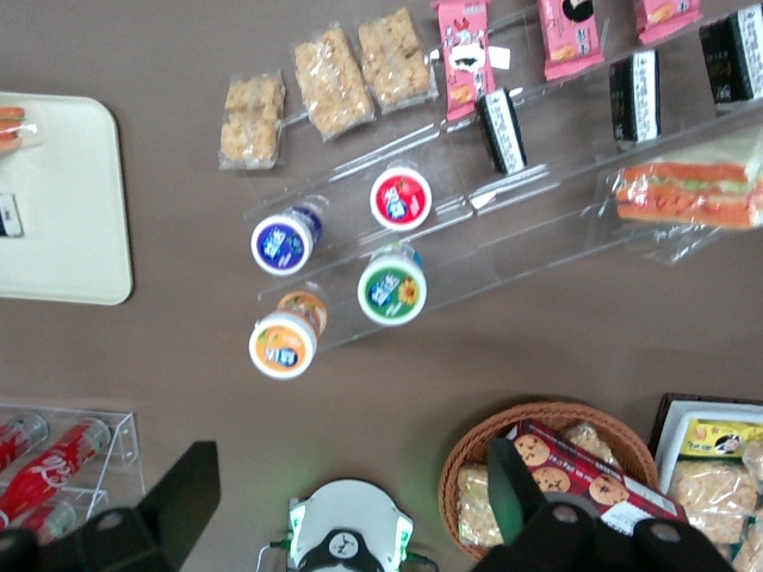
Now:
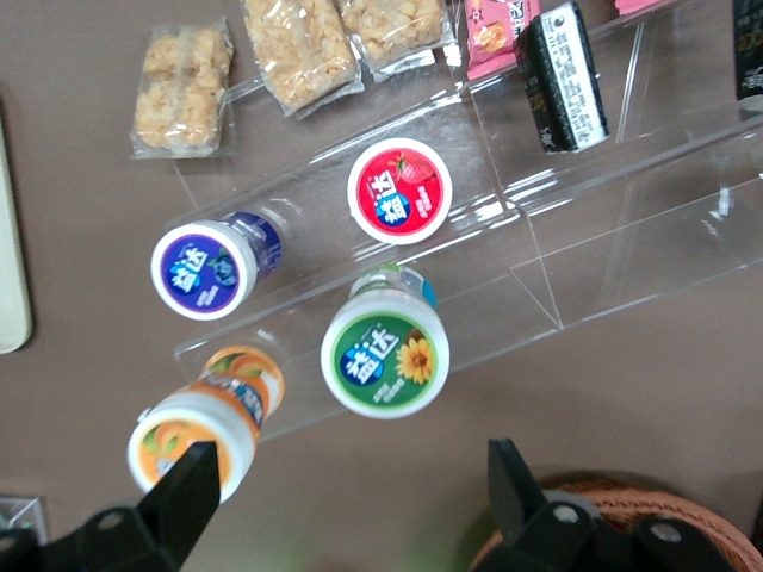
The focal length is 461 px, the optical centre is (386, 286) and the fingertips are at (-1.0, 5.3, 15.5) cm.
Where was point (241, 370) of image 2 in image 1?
[304, 303]
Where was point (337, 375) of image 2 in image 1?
[367, 300]
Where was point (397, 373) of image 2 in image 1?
[398, 299]
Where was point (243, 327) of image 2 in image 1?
[301, 280]
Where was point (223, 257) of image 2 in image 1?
[295, 236]
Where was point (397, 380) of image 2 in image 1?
[398, 303]
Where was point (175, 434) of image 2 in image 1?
[276, 333]
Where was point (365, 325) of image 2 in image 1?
[382, 273]
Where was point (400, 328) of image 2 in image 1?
[400, 274]
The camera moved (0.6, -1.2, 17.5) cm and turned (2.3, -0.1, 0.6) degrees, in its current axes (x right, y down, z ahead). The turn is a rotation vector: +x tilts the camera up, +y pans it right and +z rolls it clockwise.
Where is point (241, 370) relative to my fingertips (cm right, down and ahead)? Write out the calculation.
In image 1: (304, 303)
Lens distortion: small
Without the rotation = (304, 303) rotated by (-2.3, 0.1, -0.6) degrees = (305, 322)
Disparity in x = 305 - 241 = 64 px
Pixels from centre = 305 - 386 = -81 px
Depth = (focal length × move right - pixels from centre × move ahead) / disparity = (461 × 0.6 - (-81) × 17.5) / 64 = (276.6 - (-1417.5)) / 64 = 1694.1 / 64 = 26.5 cm
Right of the camera = (x - centre x) × depth / focal length = (241 - 386) × 26.5 / 461 = -8.3 cm
Down from the camera = (y - centre y) × depth / focal length = (370 - 286) × 26.5 / 461 = 4.8 cm
From the fingertips = (right, down, depth) - fingertips = (-8.3, 4.8, 26.5) - (-1.0, 5.3, 15.5) = (-7.3, -0.5, 11.0) cm
Would the fingertips close on that exact spot? no
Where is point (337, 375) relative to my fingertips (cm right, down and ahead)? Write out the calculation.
In image 1: (367, 300)
Lens distortion: small
Without the rotation = (367, 300) rotated by (-2.3, 0.1, -0.6) degrees = (368, 319)
Disparity in y = 319 - 375 = -56 px
Pixels from centre = 319 - 286 = 33 px
Depth = (focal length × move down - pixels from centre × move ahead) / disparity = (461 × (-1.2) - 33 × 17.5) / (-56) = (-553.2 - 577.5) / (-56) = -1130.7 / (-56) = 20.2 cm
Right of the camera = (x - centre x) × depth / focal length = (337 - 386) × 20.2 / 461 = -2.1 cm
Down from the camera = (y - centre y) × depth / focal length = (375 - 286) × 20.2 / 461 = 3.9 cm
From the fingertips = (right, down, depth) - fingertips = (-2.1, 3.9, 20.2) - (-1.0, 5.3, 15.5) = (-1.1, -1.4, 4.7) cm
Would the fingertips close on that exact spot? no
